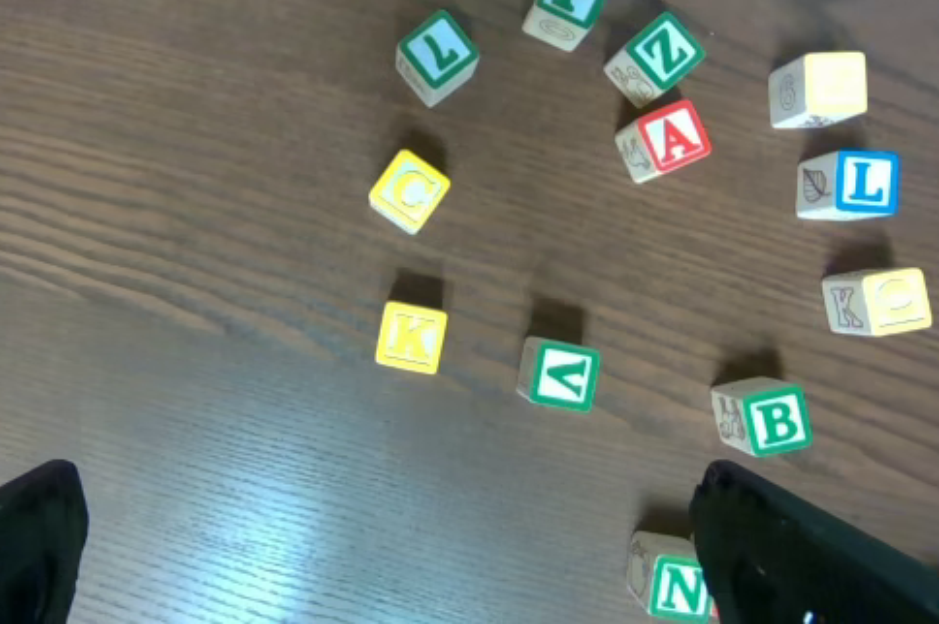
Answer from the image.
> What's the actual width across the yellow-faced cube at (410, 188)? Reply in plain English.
About 2.9 centimetres.
